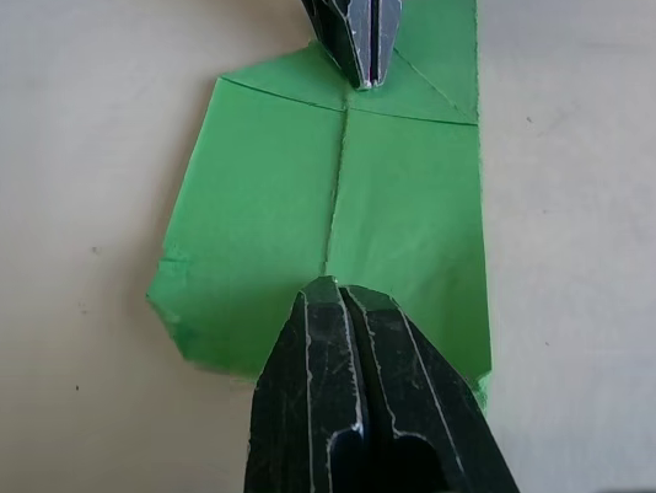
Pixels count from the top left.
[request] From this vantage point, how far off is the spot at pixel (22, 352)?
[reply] 9.4 cm
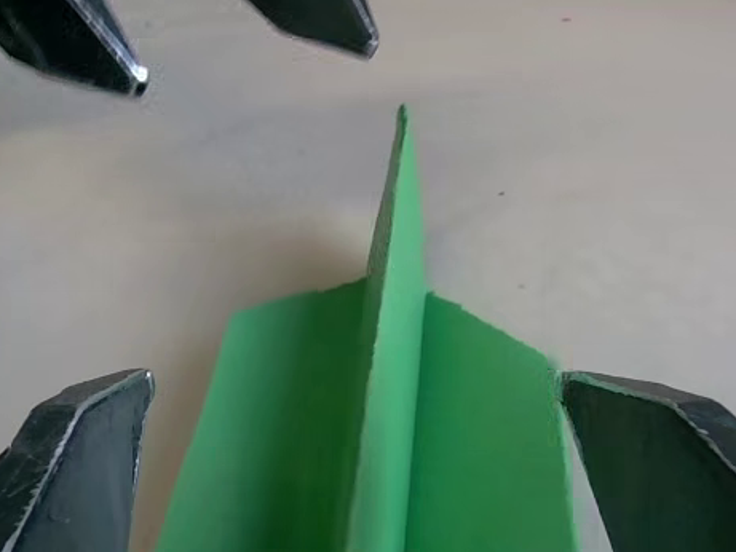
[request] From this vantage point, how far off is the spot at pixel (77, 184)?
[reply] 22.1 cm
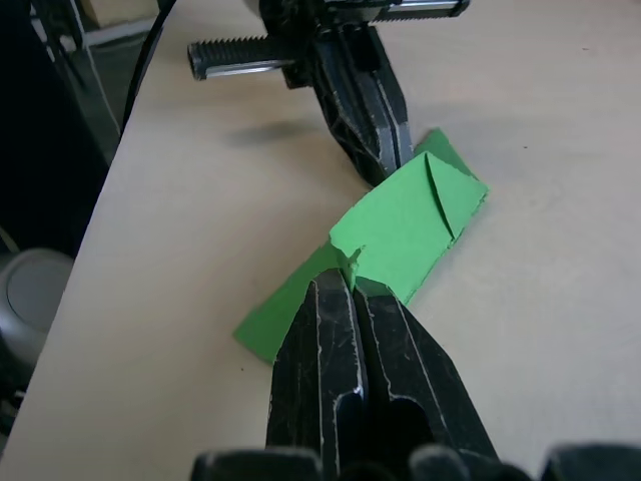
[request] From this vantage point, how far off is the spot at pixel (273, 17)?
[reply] 16.4 cm
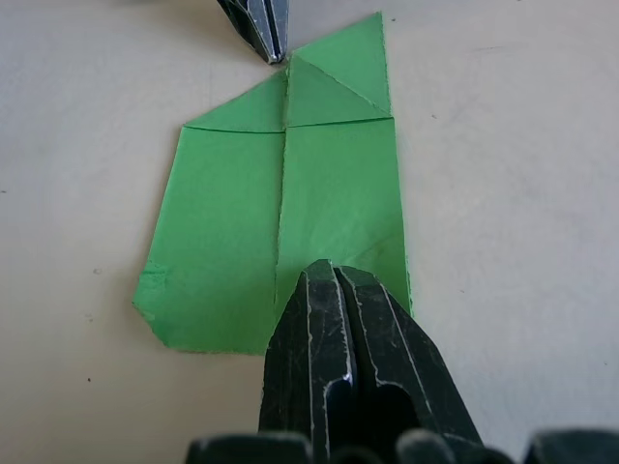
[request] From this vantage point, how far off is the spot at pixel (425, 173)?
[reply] 12.3 cm
